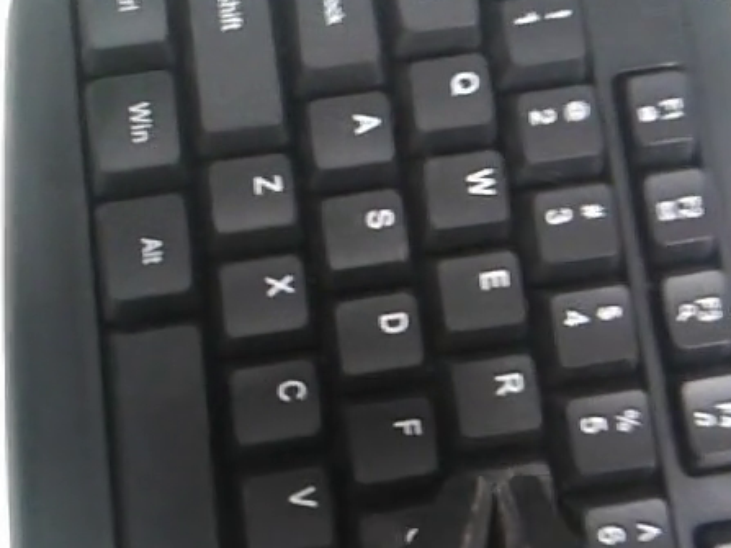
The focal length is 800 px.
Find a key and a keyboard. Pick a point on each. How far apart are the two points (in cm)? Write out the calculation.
Key: at (133, 123), depth ≈ 14.7 cm
Keyboard: at (350, 249), depth ≈ 14.4 cm
Difference in the image plane ≈ 4.6 cm
Depth difference = 14.7 - 14.4 = 0.3 cm
Total distance = √(difference in the image plane² + depth difference²) = √(4.6² + 0.3²) = 4.6 cm
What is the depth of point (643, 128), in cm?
14.8
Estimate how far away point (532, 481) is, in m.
0.114
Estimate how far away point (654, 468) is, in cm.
14.1
